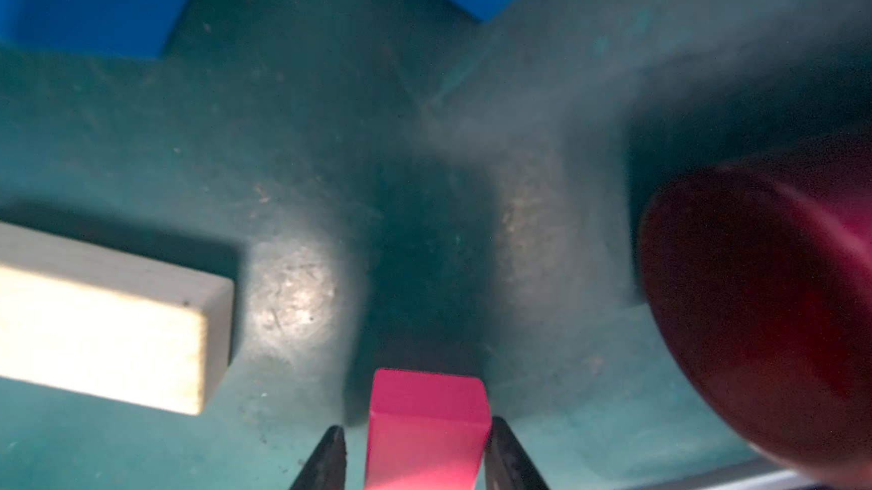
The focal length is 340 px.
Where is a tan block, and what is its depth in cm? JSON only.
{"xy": [73, 316], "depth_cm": 7.1}
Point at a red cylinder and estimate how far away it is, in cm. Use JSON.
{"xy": [777, 311], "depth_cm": 4.7}
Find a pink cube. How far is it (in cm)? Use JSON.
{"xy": [425, 437], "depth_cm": 8.5}
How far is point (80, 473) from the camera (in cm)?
11.1
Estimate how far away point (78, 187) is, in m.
0.07
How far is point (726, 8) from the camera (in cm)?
6.3
